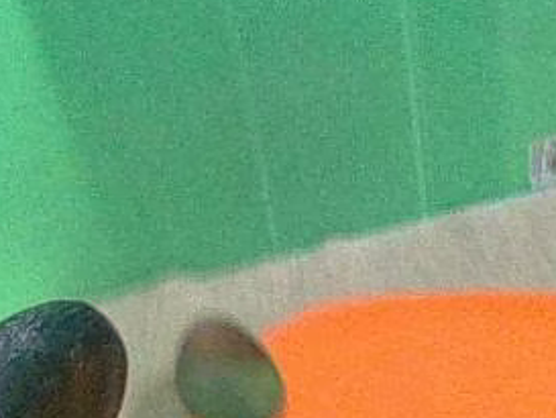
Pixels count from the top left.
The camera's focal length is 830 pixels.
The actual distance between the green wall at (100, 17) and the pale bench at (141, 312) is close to 0.136 metres.
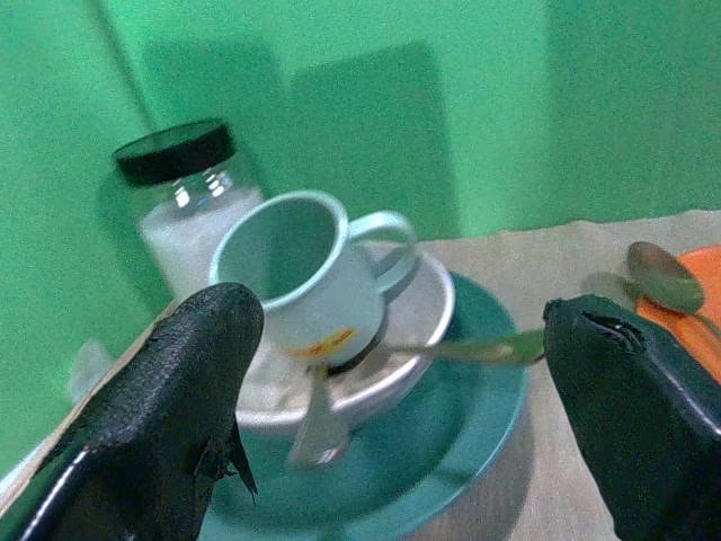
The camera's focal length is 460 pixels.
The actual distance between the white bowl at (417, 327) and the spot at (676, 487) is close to 0.189 metres.
